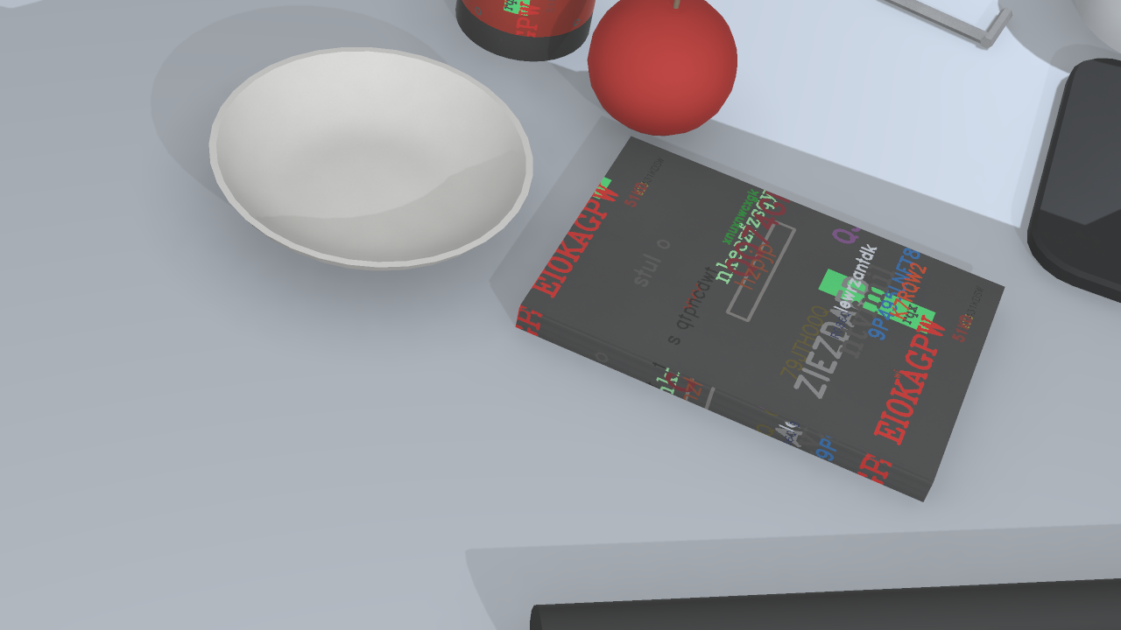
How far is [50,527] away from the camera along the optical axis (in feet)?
2.030

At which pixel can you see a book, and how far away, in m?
(767, 315), 0.724 m

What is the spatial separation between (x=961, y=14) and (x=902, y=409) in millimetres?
297

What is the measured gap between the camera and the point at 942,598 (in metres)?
0.623

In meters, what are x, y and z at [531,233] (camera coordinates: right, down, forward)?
(-0.013, -0.036, 0.754)

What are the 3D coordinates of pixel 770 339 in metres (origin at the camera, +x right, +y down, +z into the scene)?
(0.086, 0.010, 0.715)

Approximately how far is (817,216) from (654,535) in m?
0.188

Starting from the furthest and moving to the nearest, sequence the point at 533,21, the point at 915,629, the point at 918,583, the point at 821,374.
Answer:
the point at 533,21 > the point at 821,374 > the point at 918,583 > the point at 915,629

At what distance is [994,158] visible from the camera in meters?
0.834

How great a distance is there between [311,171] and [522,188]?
0.311 ft

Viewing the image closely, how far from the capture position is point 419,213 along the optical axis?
2.449 ft

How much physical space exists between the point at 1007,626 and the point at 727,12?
0.378 m

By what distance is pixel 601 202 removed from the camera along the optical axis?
755mm

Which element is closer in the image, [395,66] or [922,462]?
[922,462]

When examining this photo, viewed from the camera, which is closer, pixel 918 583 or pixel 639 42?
pixel 918 583

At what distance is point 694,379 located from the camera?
0.694 meters

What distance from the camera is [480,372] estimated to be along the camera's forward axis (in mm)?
697

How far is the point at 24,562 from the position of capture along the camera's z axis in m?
0.608
